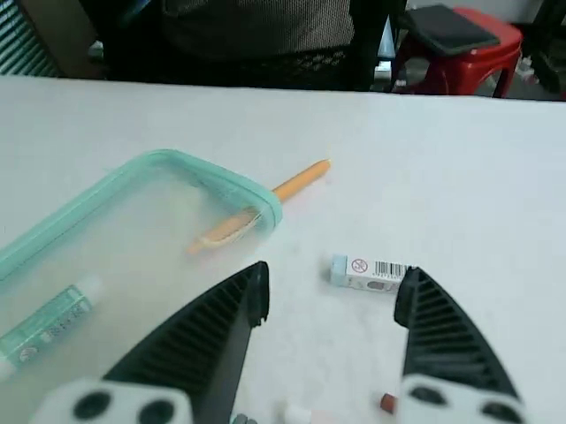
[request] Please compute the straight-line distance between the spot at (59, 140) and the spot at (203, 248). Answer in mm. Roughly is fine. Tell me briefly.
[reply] The spot at (59, 140) and the spot at (203, 248) sit about 190 mm from each other.
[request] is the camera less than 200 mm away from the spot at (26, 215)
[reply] No.
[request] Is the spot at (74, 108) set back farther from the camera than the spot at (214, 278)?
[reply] Yes.
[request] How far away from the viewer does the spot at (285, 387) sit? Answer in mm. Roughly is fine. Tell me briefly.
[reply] The spot at (285, 387) lies at roughly 263 mm from the camera.
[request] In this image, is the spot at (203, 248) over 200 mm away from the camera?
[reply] Yes.
